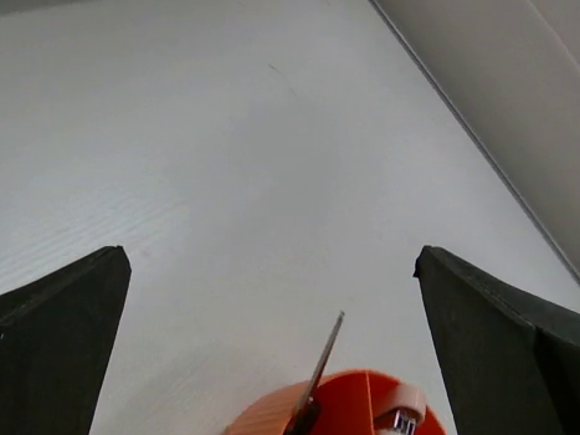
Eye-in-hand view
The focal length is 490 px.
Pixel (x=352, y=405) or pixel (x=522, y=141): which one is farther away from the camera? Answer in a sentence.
Of pixel (x=352, y=405) and pixel (x=522, y=141), the camera is farther from pixel (x=522, y=141).
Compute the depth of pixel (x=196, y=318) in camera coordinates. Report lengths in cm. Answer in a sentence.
In camera coordinates, pixel (x=196, y=318) has a depth of 34.7 cm.
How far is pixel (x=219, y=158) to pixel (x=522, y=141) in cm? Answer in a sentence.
The segment joining pixel (x=219, y=158) and pixel (x=522, y=141) has a length of 52.5 cm.
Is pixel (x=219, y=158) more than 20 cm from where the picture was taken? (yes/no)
yes
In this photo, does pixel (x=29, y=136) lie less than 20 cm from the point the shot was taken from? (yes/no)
no
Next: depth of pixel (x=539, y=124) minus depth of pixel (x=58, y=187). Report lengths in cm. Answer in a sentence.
The camera's distance to pixel (x=539, y=124) is greater than its distance to pixel (x=58, y=187) by 37.8 cm.
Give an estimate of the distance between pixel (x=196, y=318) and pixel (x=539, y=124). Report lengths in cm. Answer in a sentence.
The distance from pixel (x=196, y=318) to pixel (x=539, y=124) is 60.2 cm.
